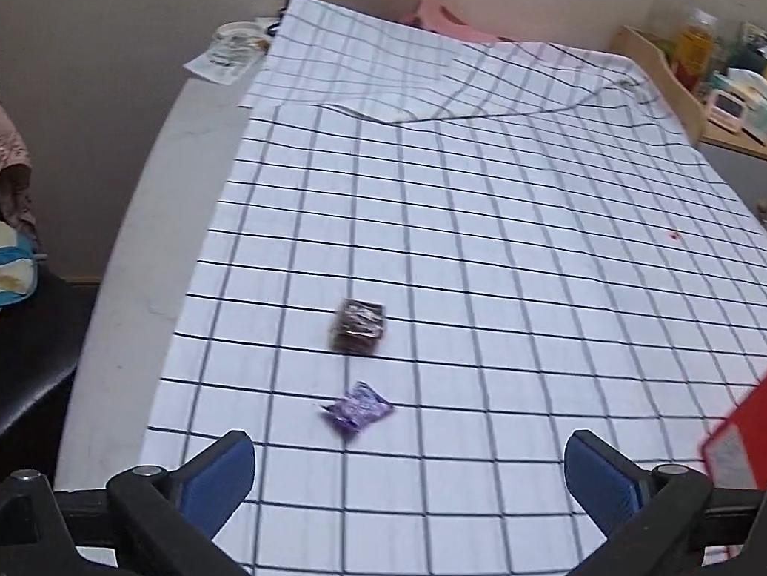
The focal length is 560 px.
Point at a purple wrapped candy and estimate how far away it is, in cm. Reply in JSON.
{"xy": [357, 409], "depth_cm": 34.4}
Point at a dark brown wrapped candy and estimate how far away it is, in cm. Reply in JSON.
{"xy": [357, 325], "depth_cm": 37.7}
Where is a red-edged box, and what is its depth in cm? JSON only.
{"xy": [756, 426], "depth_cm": 32.3}
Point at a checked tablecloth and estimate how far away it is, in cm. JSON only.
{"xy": [489, 227], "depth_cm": 53.3}
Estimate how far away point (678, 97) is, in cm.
86.1
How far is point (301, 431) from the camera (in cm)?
33.4
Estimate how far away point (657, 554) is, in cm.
6.8
